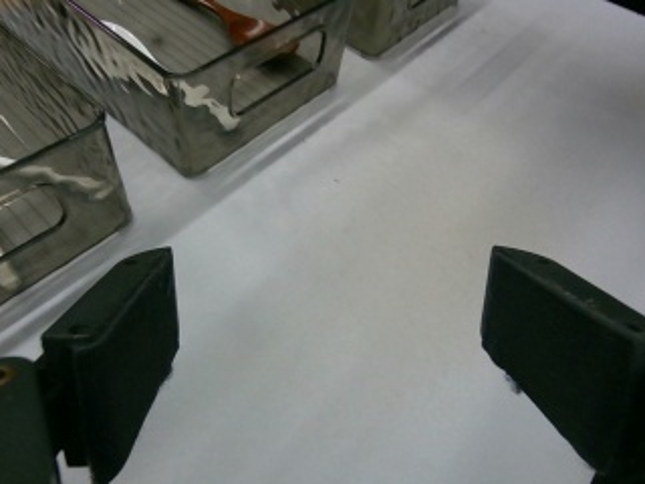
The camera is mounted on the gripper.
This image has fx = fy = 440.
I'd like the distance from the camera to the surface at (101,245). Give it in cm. 23.7 centimetres
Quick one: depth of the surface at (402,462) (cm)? 20.2 centimetres
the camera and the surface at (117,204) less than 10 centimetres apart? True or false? false
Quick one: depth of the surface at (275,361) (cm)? 21.7 centimetres
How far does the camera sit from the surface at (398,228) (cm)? 27.4 centimetres
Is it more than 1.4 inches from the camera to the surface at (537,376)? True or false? true
